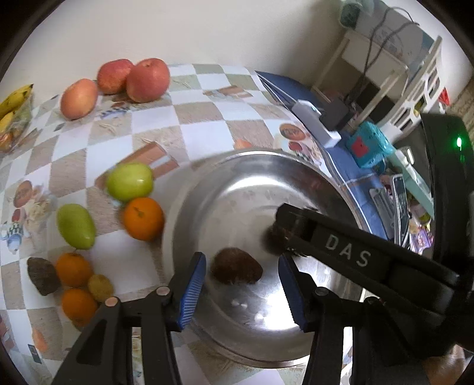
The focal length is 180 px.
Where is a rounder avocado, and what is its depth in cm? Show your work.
Location: (236, 266)
Edge pixels: (235, 247), (237, 283)
Size in pixels = √((237 − 235)² + (283 − 247)²) = 36 px
Physical size ≈ 3.2 cm
Distance = focal length × physical size / size in pixels = 180 × 3.2 / 36 = 16.0 cm
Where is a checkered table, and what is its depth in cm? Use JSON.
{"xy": [98, 148], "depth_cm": 17.5}
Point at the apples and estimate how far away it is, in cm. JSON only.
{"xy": [148, 80], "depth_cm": 20.0}
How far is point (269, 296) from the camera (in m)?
0.17
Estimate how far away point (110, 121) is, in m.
0.20
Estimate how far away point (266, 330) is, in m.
0.15
